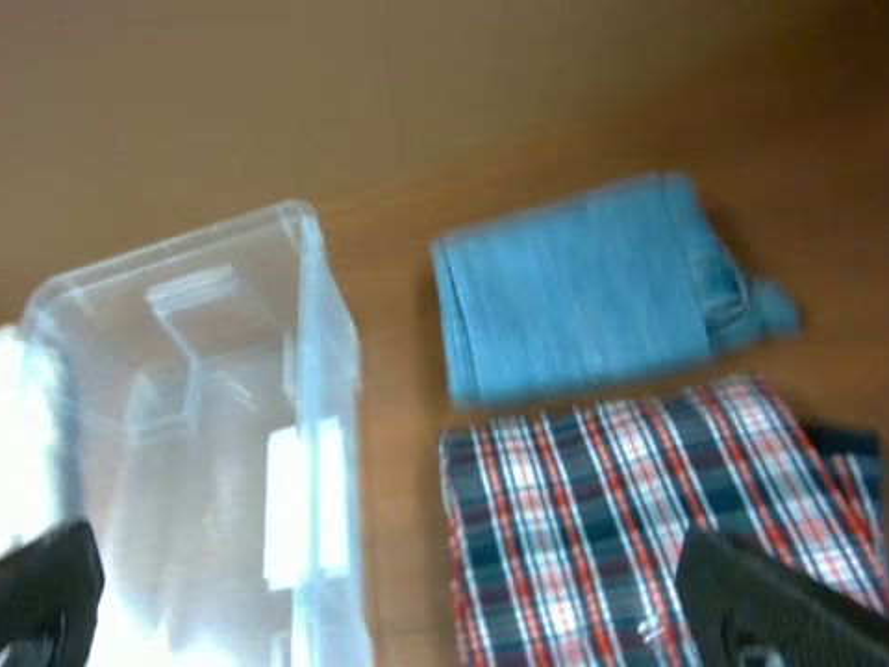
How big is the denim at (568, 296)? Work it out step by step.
Physical size: about 22.7 cm
Opposite edges: (442, 331), (728, 253)
Apparent size = sqrt((728 - 442)^2 + (331 - 253)^2) = 296 px
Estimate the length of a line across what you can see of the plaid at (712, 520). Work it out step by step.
Physical size: about 24.4 cm
Opposite edges: (455, 566), (878, 492)
Apparent size = sqrt((878 - 455)^2 + (566 - 492)^2) = 429 px
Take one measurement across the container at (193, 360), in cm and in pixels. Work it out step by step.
Physical size: about 25.1 cm
Opposite edges: (56, 444), (354, 433)
Apparent size = sqrt((354 - 56)^2 + (444 - 433)^2) = 298 px
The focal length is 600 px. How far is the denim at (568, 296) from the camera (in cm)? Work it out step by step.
Depth = focal length * physical size / apparent size = 600 * 22.7 / 296 = 46.0 cm
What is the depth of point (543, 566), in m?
0.362
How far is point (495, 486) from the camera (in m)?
0.402
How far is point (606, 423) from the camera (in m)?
0.410
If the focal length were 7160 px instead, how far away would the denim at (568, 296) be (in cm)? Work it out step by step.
Depth = focal length * physical size / apparent size = 7160 * 22.7 / 296 = 549.1 cm
